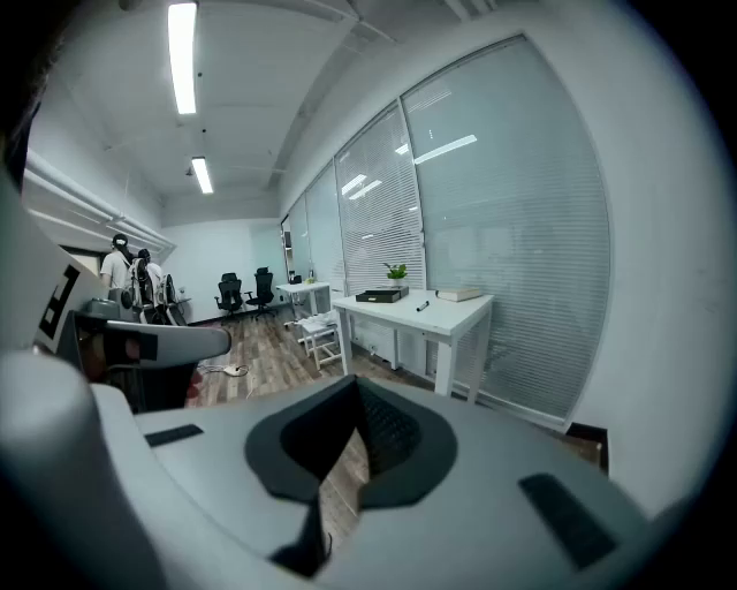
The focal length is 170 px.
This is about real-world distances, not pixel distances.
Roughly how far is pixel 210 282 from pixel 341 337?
4064 millimetres

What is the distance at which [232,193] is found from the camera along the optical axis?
3.439m

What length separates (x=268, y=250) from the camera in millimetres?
4124

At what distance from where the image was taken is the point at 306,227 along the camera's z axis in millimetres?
2872

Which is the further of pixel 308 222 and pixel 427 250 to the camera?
pixel 308 222

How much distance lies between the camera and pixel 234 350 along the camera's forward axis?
2.118 meters

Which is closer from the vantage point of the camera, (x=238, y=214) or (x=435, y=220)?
(x=435, y=220)

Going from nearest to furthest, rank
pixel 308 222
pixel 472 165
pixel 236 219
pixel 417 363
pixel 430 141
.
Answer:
pixel 472 165, pixel 430 141, pixel 417 363, pixel 308 222, pixel 236 219

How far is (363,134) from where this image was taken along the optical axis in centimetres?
139.9

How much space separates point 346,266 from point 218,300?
11.081 ft

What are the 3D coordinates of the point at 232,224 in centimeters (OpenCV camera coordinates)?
(-313.3, -172.9, 355.7)

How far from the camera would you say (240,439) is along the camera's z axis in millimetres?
41

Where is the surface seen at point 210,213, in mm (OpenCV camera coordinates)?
(-3611, -1952, 3218)

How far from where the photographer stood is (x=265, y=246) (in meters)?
4.071

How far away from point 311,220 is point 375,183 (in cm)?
154.6

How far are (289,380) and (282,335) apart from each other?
4.218 ft

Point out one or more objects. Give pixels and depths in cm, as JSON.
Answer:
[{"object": "desk", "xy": [426, 315], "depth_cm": 66.5}]

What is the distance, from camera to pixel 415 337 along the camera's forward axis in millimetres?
1380
